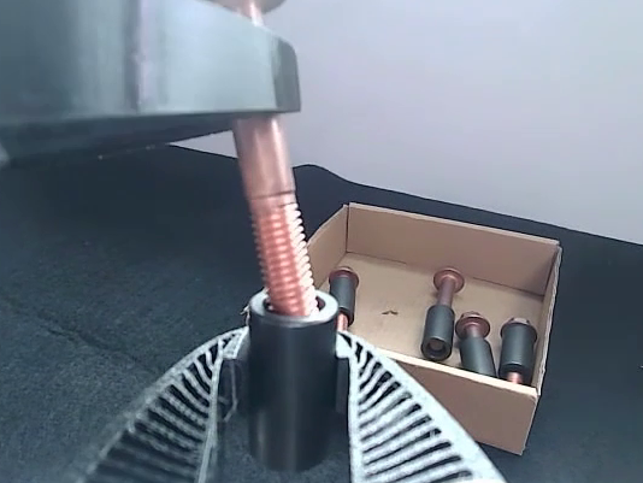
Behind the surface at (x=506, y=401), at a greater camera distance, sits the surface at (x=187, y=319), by 4.5 in.
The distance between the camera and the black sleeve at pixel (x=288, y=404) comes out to 4.7 in.
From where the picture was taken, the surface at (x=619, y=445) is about 11.0 in away.
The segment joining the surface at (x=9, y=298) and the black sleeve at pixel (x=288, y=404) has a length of 13.9 in.
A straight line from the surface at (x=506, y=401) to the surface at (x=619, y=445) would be 3.0 in long.
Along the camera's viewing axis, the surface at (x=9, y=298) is 15.6 in out.
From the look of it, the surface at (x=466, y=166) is 19.3 in from the camera.
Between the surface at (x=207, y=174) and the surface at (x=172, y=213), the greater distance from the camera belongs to the surface at (x=207, y=174).
